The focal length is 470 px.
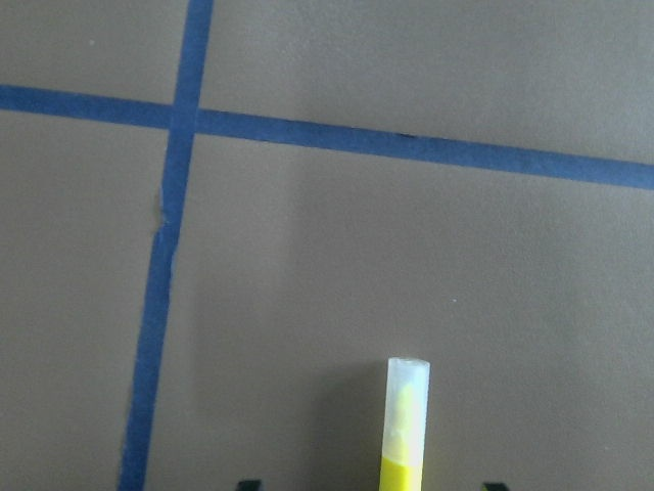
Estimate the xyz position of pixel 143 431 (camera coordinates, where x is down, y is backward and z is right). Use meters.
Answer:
(0.072, -0.182, -0.071)

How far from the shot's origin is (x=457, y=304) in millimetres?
188

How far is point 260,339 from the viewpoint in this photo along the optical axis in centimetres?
18.5

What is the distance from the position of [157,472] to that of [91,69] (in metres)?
0.16

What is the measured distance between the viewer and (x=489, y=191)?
0.19 metres

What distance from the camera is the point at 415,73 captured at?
0.19 meters

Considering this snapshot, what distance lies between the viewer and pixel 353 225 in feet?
0.62

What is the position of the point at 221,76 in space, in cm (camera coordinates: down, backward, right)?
(-6.7, -19.0, -4.3)

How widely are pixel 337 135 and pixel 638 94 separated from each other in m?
0.12

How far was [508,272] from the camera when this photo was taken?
189 millimetres

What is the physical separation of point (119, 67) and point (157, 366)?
12.0cm

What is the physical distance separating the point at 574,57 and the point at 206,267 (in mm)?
172

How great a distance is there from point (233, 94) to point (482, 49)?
103 mm

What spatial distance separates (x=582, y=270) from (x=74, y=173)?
20.6 centimetres

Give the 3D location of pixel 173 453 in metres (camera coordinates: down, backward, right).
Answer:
(0.081, -0.182, -0.060)

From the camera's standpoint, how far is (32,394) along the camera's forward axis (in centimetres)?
18.2

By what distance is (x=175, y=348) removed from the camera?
18.4 centimetres

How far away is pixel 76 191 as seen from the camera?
0.19 metres
